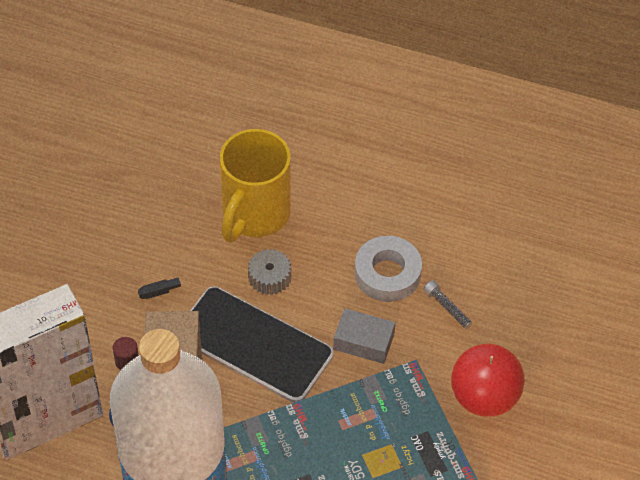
Assess if point (162, 459) is at a larger distance from the camera than the bolt located at (446, 303). Yes or no?
no
Are the camera and the gear located at (269, 272) separated by more than 4 ft? Yes or no?
yes
Next, the distance between the mug located at (254, 200) and the gear located at (269, 272). Tell me briefly.
My estimate is 0.2 ft.
What is the depth value of the block located at (364, 336)? Tell me briefly.
Its depth is about 5.6 ft.
Looking at this photo, what's the depth of point (517, 320)? Tell me briefly.
Looks like 5.7 ft.
Can you estimate how far the bolt located at (446, 303) is from point (36, 289)? Tell me briefly.
1.3 ft or so.
Range to the mug located at (254, 200)? Tell me briefly.
Roughly 5.7 ft from the viewpoint.
